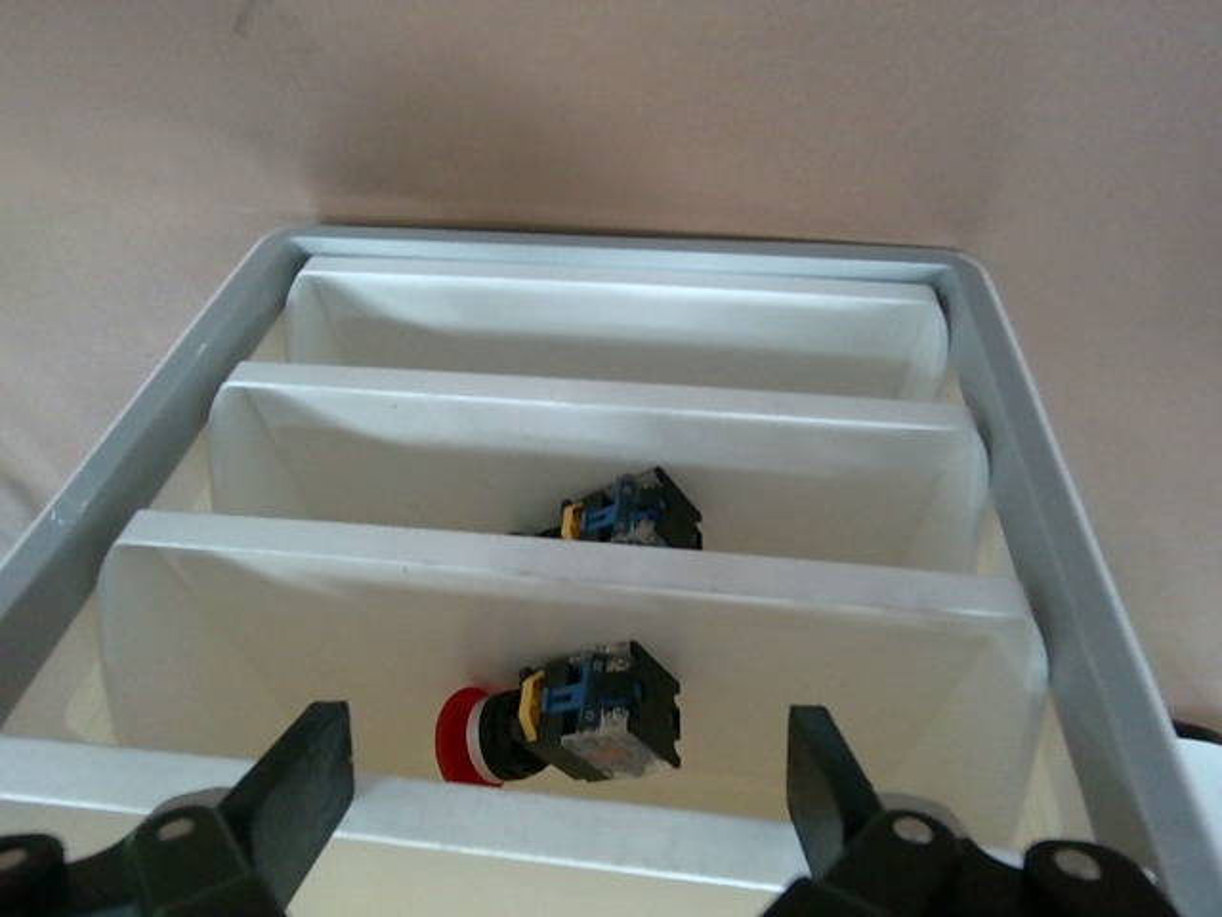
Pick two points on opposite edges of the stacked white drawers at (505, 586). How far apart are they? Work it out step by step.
True size ~ 25.3 cm
Endpoints: (100, 581), (1022, 593)
Size in pixels = sqrt((1022 - 100)**2 + (593 - 581)**2) = 922 px
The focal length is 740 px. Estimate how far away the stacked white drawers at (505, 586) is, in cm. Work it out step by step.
Distance = focal length * true size / size in pixels = 740 * 25.3 / 922 = 20.3 cm
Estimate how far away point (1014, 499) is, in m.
0.21
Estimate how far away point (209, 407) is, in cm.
25.1
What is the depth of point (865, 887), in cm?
8.9
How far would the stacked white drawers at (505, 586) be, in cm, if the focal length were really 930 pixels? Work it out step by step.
Distance = focal length * true size / size in pixels = 930 * 25.3 / 922 = 25.5 cm
